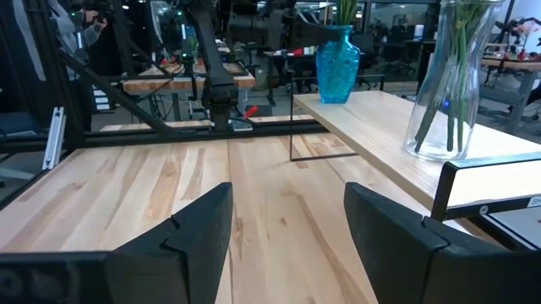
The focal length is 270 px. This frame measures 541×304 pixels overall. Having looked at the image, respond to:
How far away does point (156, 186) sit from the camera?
0.51 meters

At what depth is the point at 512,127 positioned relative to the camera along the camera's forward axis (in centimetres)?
267.1

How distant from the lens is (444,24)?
234mm

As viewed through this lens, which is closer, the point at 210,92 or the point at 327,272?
the point at 327,272

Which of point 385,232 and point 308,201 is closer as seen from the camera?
point 385,232

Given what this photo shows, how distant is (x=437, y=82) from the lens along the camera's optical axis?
0.804 ft

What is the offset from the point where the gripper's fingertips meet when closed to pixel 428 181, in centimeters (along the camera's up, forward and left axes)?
(-0.8, 11.9, -12.3)

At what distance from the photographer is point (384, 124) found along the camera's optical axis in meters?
0.38

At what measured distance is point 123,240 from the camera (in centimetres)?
37.8

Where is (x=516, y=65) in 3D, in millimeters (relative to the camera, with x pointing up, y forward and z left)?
(773, 2469, -2261)

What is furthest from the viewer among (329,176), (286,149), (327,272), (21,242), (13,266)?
(286,149)

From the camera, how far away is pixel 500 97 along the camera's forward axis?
2748 millimetres

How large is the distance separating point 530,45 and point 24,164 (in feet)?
13.13

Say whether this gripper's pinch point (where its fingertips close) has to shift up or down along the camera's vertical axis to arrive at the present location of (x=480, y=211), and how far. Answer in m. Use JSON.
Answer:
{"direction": "down", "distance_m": 0.027}

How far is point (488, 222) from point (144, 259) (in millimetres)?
487

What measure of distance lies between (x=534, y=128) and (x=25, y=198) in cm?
393.2

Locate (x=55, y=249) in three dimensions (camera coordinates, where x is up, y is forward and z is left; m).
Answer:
(-0.133, 0.362, 0.286)

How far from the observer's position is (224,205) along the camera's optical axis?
90mm

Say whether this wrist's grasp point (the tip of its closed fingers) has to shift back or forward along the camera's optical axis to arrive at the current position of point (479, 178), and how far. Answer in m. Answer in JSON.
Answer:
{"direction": "forward", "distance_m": 0.082}

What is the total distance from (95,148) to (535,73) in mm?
3376

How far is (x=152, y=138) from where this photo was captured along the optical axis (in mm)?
702

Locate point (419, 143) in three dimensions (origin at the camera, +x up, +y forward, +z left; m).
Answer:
(0.007, 0.274, -0.151)

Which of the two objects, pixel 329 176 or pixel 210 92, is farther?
pixel 210 92

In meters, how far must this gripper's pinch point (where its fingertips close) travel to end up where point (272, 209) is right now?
0.34

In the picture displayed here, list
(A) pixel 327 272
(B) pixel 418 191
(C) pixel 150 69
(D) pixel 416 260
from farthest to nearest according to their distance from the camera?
1. (C) pixel 150 69
2. (A) pixel 327 272
3. (B) pixel 418 191
4. (D) pixel 416 260

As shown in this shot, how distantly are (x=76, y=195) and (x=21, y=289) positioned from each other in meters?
0.55

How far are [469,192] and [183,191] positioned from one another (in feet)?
1.40
